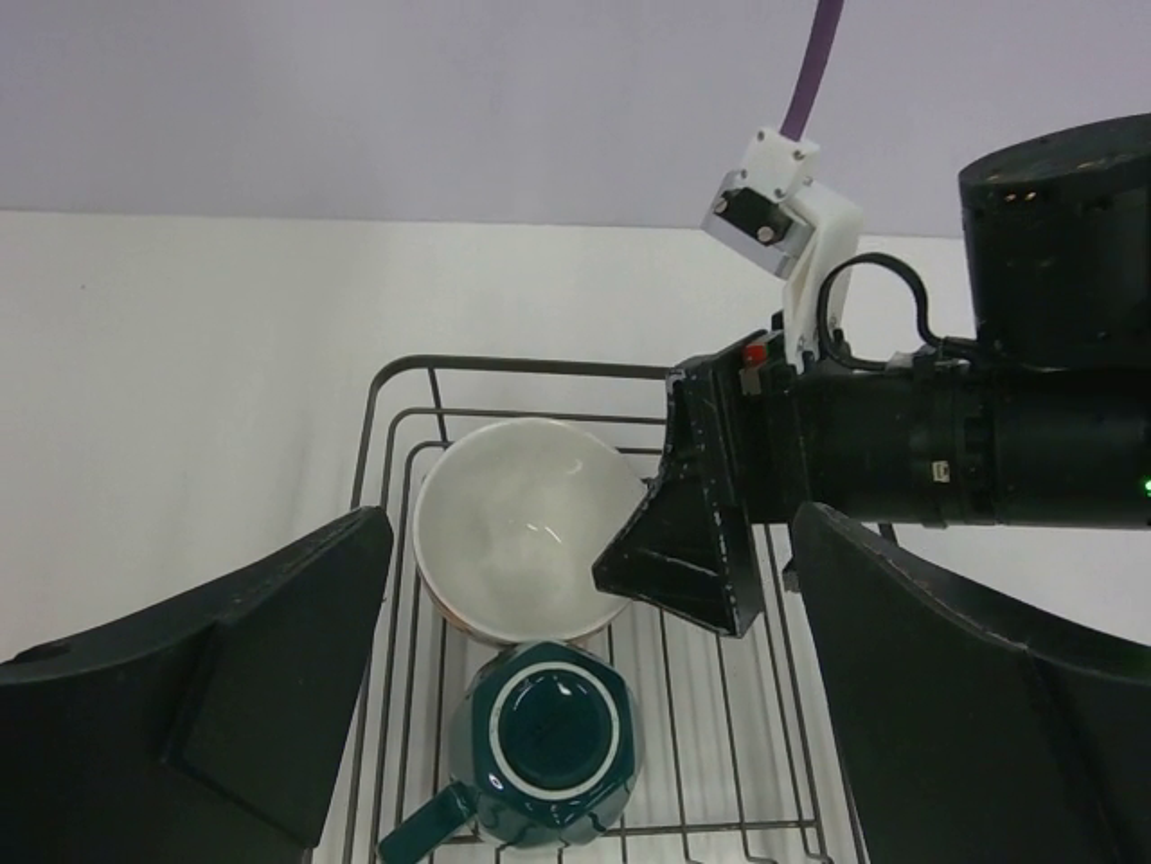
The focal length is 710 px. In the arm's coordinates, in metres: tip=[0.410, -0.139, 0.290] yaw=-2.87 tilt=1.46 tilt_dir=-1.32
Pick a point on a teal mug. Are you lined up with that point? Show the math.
Teal mug: at (545, 747)
Going straight down, the gripper lands at: (539, 682)
Offset right in the picture ≈ 0.003 m
Offset up in the picture ≈ -0.022 m
Picture right, in the arm's axes = (cos(yaw), sin(yaw)) = (cos(-2.87), sin(-2.87)) = (-0.963, -0.268)
Picture up, in the arm's axes = (-sin(yaw), cos(yaw)) = (0.268, -0.963)
Move = offset right * picture right + offset up * picture up = 0.003 * (-0.963, -0.268) + (-0.022) * (0.268, -0.963) = (-0.009, 0.020) m
Goal = tip + move = (0.410, -0.139) + (-0.009, 0.020) = (0.401, -0.119) m
Length of the move = sqrt((-0.009)^2 + 0.020^2) = 0.022 m
Lined up (within 0.02 m)? 0.022 >= 0.02, so no
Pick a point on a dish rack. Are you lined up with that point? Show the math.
Dish rack: at (738, 787)
Going straight down, the gripper lands at: (539, 682)
Offset right in the picture ≈ 0.116 m
Offset up in the picture ≈ -0.017 m
Picture right, in the arm's axes = (cos(yaw), sin(yaw)) = (cos(-2.87), sin(-2.87)) = (-0.963, -0.268)
Picture up, in the arm's axes = (-sin(yaw), cos(yaw)) = (0.268, -0.963)
Move = offset right * picture right + offset up * picture up = 0.116 * (-0.963, -0.268) + (-0.017) * (0.268, -0.963) = (-0.116, -0.015) m
Goal = tip + move = (0.410, -0.139) + (-0.116, -0.015) = (0.294, -0.154) m
Length of the move = sqrt((-0.116)^2 + (-0.015)^2) = 0.117 m
Lined up (within 0.02 m)? 0.117 >= 0.02, so no
